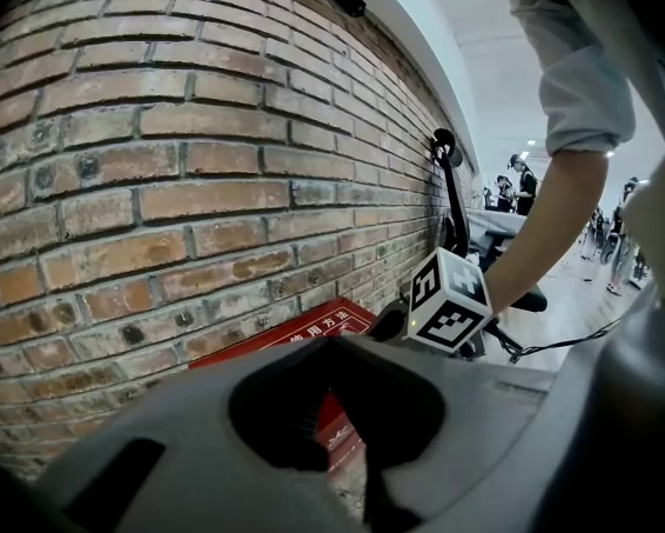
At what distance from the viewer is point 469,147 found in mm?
1388

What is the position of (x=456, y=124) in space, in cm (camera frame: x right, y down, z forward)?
(98.1, -107.2, 96.9)

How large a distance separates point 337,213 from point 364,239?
0.451ft

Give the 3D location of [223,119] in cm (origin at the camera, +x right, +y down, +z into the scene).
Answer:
(-16.1, -21.8, 18.6)

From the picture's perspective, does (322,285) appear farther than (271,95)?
Yes

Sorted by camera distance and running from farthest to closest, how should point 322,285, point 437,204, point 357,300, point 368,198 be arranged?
1. point 437,204
2. point 357,300
3. point 368,198
4. point 322,285

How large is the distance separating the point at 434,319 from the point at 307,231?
0.276 metres

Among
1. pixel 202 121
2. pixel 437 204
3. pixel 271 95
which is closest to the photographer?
pixel 202 121

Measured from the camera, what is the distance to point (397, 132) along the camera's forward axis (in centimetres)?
51.0

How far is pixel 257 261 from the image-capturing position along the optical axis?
29.5 centimetres

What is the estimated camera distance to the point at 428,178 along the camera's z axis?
0.782 meters

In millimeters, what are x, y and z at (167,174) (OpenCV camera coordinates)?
(-219, -119, 162)

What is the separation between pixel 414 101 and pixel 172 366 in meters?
1.156

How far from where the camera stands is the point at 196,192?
0.197m

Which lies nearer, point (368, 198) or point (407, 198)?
point (368, 198)

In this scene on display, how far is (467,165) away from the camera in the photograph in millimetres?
1825

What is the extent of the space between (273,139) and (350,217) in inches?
10.10

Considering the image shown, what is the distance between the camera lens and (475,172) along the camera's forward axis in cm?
240.1

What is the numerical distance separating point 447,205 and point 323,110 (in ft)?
4.113

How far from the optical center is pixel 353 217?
1.459 feet

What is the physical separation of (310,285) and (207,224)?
24.6cm

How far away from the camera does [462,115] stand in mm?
823
